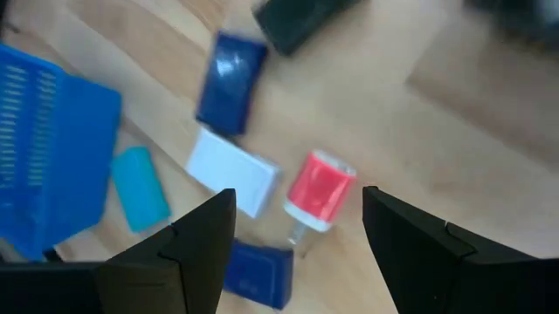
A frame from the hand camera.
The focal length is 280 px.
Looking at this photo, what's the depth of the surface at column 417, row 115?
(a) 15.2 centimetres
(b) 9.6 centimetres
a
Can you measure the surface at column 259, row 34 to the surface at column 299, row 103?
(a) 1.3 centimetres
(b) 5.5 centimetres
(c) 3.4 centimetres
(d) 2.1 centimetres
b
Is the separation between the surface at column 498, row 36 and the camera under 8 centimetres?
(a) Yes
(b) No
b
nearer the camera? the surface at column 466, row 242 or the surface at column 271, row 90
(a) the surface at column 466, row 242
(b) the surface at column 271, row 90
a
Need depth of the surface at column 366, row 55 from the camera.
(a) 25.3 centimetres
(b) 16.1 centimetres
b
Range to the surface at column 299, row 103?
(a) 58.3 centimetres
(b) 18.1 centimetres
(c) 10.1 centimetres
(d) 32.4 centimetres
b
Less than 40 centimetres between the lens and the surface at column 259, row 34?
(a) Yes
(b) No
a
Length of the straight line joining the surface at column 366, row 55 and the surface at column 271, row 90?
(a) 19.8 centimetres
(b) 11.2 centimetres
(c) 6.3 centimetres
c
